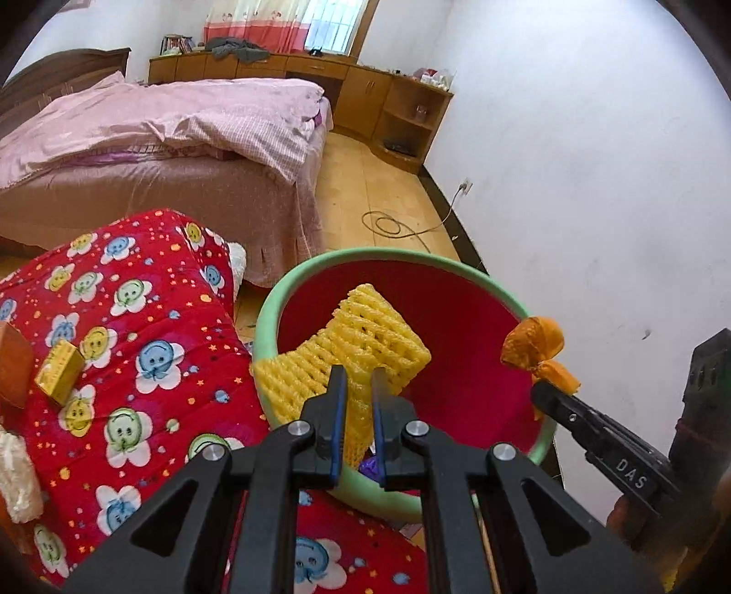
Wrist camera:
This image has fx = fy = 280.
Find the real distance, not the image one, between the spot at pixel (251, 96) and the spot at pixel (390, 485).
1430 millimetres

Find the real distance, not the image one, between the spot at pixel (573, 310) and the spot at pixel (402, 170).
1922 millimetres

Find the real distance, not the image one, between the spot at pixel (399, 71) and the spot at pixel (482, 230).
2416 millimetres

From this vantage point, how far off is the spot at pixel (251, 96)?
956 millimetres

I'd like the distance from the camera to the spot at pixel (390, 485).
65 millimetres

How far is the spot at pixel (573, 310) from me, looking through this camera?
731 millimetres

